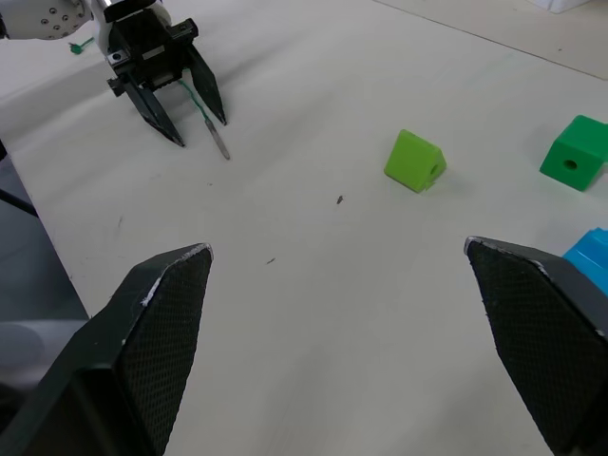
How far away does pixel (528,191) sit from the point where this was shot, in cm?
Close to 23.0 cm.

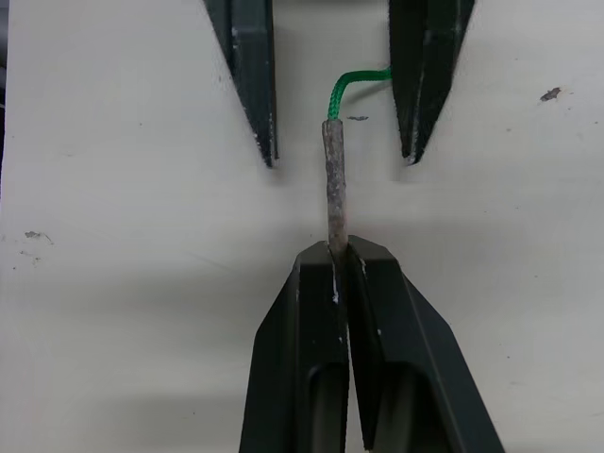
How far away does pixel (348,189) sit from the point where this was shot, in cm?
Close to 10.5 cm.

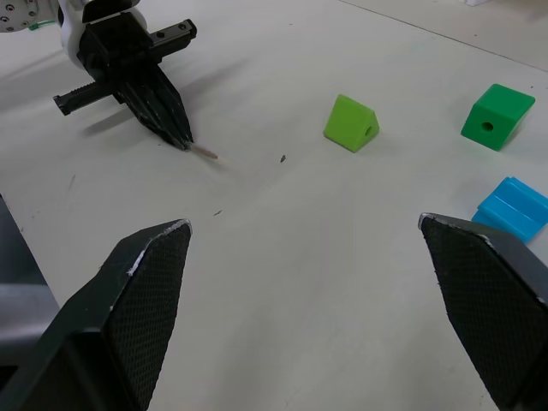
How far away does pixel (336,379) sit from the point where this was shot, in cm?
Close to 14.9 cm.

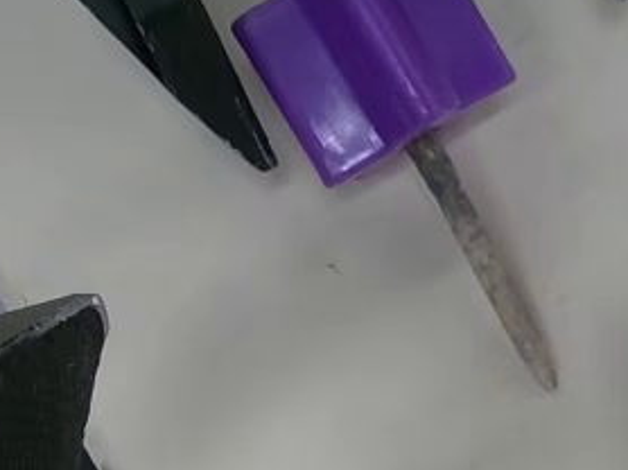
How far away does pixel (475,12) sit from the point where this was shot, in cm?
Close to 13.2 cm.

